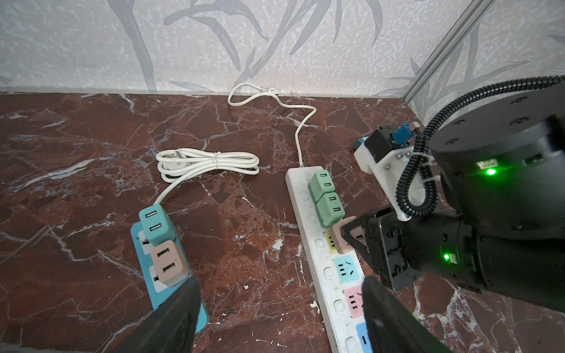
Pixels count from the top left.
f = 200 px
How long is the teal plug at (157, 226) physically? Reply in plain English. It comes to about 46 millimeters.
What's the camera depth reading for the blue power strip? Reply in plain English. That's 277 millimeters.
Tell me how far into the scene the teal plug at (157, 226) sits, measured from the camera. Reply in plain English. It's about 246 millimeters away.
